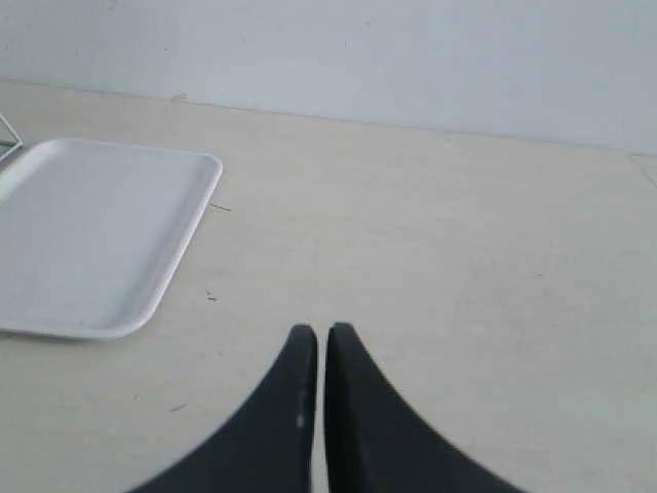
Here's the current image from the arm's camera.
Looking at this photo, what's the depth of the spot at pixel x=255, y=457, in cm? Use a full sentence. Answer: The picture puts the spot at pixel x=255, y=457 at a depth of 6.6 cm.
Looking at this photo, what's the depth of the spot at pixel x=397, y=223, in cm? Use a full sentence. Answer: The picture puts the spot at pixel x=397, y=223 at a depth of 48.1 cm.
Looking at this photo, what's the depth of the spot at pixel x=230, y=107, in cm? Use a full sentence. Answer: The picture puts the spot at pixel x=230, y=107 at a depth of 67.3 cm.
